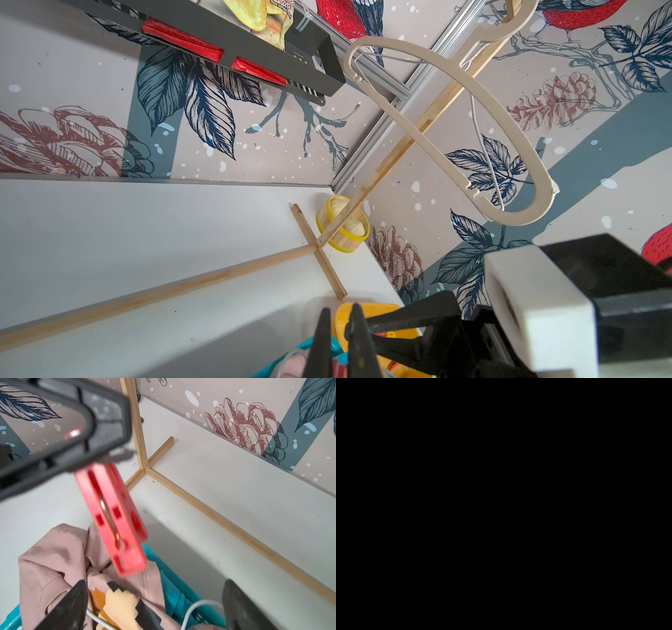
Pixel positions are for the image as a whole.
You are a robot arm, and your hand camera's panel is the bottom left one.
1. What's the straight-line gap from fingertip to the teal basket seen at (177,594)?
about 16.3 centimeters
